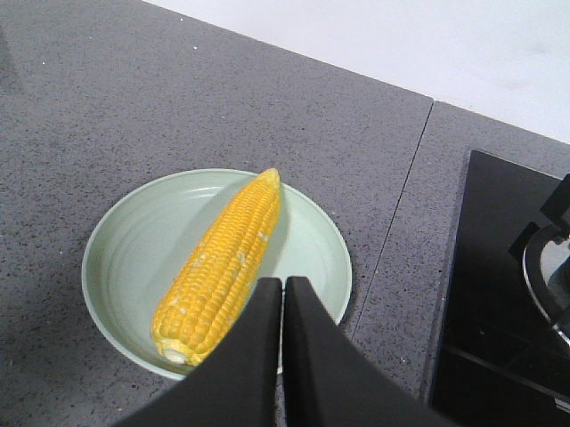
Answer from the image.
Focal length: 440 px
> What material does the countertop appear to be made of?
Stone, possibly granite
> Of the spot at pixel (122, 117) and the green plate near (134, 259), which is a longer way from the camera? Answer in JSON.
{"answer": "spot at pixel (122, 117)"}
> Can you tell me which is farther away, the spot at pixel (18, 213) or the spot at pixel (393, 164)? Answer in JSON.
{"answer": "spot at pixel (393, 164)"}
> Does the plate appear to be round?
Yes, the plate appears to be round.
> How far do you reckon the spot at pixel (149, 267) is from the spot at pixel (380, 143)? In cm, please. Answer in JSON.
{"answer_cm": 30}
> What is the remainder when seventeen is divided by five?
Two
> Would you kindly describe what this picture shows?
The picture shows a yellow ear of corn on a pale green plate, set on a dark grey countertop beside part of a black stove, with a dark gripper in the foreground.
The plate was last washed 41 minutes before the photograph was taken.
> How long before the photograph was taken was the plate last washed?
41 minutes
